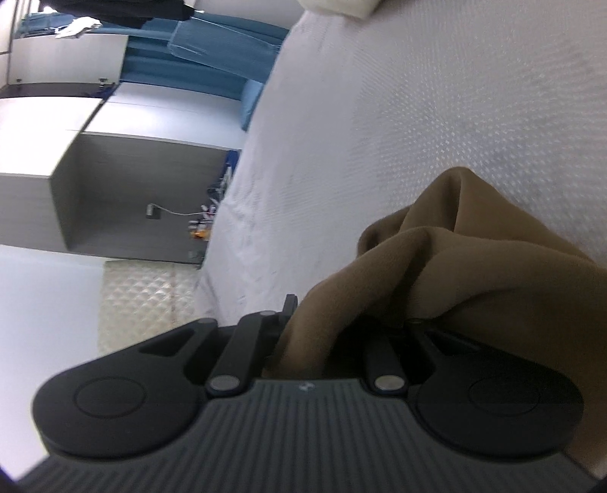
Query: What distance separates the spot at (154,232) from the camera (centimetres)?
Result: Approximately 140.8 centimetres.
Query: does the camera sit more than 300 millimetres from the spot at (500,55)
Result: No.
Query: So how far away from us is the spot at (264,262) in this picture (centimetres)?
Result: Approximately 56.3 centimetres.
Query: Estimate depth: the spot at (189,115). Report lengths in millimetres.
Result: Approximately 1530 millimetres.
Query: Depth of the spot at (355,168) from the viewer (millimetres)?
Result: Approximately 297 millimetres.
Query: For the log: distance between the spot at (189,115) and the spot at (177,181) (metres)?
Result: Approximately 0.451 metres.
